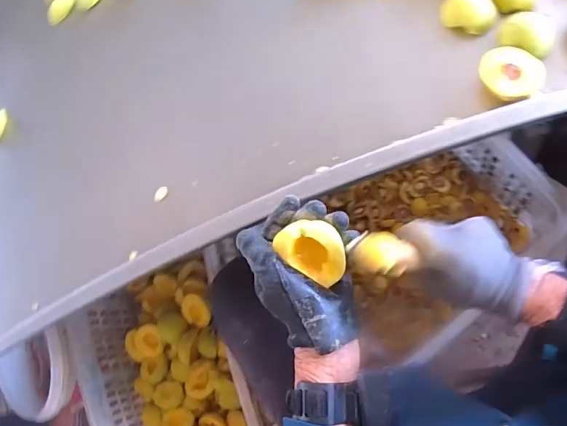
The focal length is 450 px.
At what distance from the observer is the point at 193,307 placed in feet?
2.707

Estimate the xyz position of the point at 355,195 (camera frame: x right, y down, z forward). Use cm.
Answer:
(12.8, -3.2, 80.0)

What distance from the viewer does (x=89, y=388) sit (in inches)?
29.14

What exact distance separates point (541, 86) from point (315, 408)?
0.386 metres

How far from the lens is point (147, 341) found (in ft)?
2.774

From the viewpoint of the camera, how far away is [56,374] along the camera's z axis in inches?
31.53

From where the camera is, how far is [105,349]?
81.9 centimetres

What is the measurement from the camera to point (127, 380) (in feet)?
2.786

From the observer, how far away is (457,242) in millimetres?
355

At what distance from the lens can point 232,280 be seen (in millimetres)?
548

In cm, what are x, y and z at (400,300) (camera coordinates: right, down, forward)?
(20.0, 15.1, 74.1)

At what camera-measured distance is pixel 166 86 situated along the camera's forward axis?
60.9cm

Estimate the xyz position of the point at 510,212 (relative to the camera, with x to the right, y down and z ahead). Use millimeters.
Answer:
(383, -9, 696)
